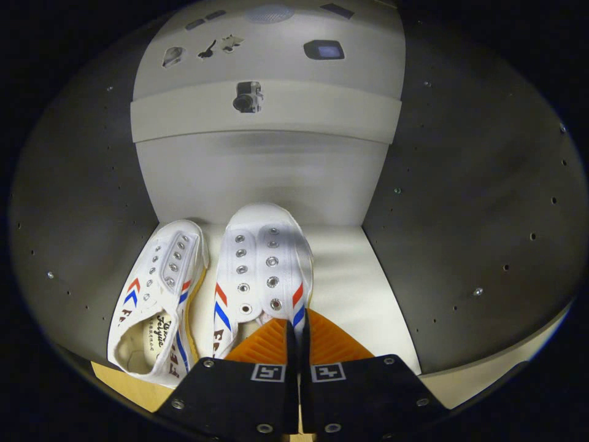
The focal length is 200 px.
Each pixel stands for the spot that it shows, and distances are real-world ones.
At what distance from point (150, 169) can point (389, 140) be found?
0.326 metres

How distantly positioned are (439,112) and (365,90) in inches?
3.74

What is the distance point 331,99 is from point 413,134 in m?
0.102

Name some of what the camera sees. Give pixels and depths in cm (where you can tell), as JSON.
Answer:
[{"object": "shoe cabinet", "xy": [85, 203]}, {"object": "pale shelf", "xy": [270, 114], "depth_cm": 19.8}]

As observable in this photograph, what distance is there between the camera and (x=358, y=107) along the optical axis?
0.194 m

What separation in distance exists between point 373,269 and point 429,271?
94 mm

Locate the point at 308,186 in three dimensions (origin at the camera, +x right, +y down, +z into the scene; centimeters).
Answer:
(1.8, -5.3, 26.7)

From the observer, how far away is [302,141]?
0.223 meters

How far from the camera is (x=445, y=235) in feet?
0.460

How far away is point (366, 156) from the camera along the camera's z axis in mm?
238

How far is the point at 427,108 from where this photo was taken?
13.8 cm

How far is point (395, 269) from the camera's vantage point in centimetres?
21.7

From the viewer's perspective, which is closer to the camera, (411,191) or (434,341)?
(434,341)

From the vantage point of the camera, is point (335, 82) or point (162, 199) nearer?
point (335, 82)

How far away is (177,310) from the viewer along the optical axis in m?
0.130

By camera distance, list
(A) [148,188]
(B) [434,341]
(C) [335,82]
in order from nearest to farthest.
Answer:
(B) [434,341] → (C) [335,82] → (A) [148,188]

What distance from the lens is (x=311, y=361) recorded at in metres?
0.072

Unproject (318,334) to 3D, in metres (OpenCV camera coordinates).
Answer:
(0.013, 0.075, 0.099)
